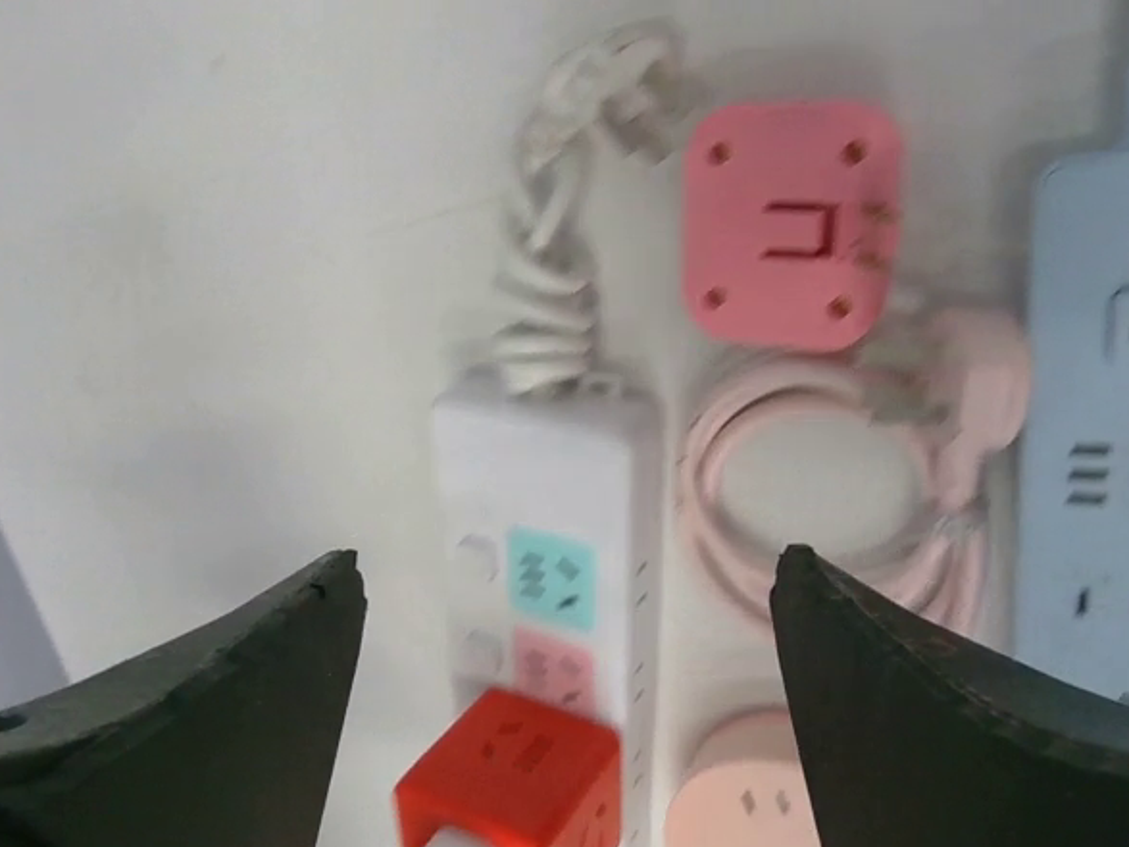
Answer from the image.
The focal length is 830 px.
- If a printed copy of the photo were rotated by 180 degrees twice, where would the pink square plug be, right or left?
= right
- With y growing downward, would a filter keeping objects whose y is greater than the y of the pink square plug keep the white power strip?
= yes
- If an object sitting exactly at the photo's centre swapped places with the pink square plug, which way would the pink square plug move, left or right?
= left
